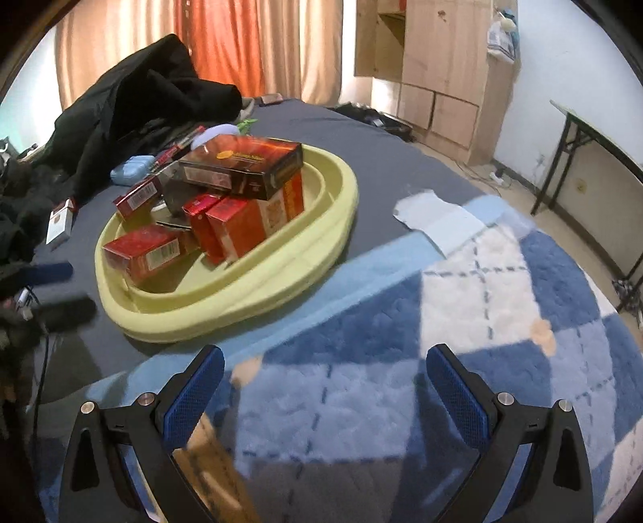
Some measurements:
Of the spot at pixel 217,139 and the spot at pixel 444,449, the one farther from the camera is the spot at pixel 217,139.
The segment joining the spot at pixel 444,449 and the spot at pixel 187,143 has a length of 365 millimeters.
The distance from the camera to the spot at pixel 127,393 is 131 millimeters.
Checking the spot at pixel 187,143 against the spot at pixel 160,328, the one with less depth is the spot at pixel 160,328.
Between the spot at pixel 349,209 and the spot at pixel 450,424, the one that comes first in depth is the spot at pixel 450,424.
